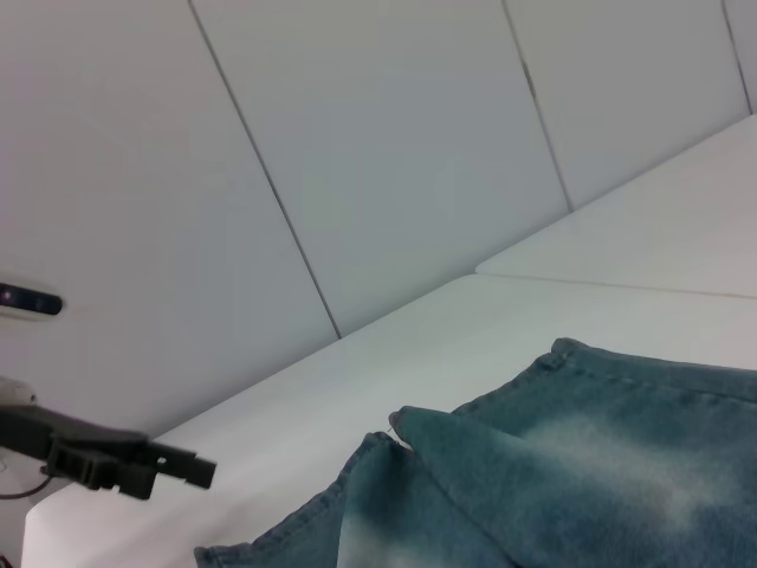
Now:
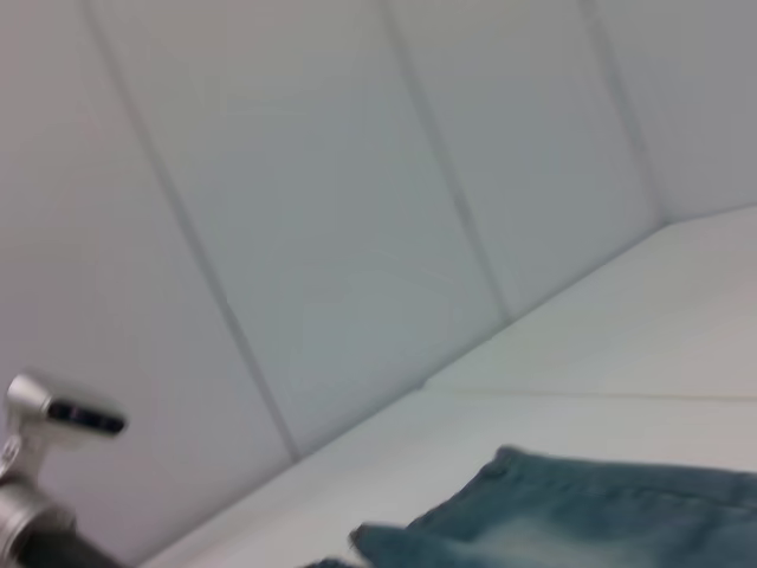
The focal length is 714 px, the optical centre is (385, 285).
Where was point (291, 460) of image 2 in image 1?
[335, 336]
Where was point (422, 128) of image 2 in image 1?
out of view
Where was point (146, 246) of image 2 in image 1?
[187, 100]
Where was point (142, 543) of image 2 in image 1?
[179, 407]
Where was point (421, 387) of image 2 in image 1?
[471, 273]
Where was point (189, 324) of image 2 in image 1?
[232, 189]
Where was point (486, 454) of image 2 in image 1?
[543, 347]
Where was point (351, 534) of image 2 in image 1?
[391, 416]
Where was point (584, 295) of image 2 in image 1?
[658, 185]
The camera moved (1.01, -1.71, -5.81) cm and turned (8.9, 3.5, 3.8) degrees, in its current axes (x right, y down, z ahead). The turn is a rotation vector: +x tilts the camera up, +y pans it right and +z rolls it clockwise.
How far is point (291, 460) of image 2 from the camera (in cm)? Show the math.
Match in image 1: (335, 336)
Lens distortion: small
Without the rotation = (335, 336) rotated by (-8.9, -3.5, -3.8) degrees = (296, 455)
Shift in x = 296 - 291 = 5 px, too small to triangulate
Depth ≈ 93.4 cm
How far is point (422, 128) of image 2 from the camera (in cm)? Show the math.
Match in image 1: out of view, so can't triangulate
Depth ≈ 104.5 cm
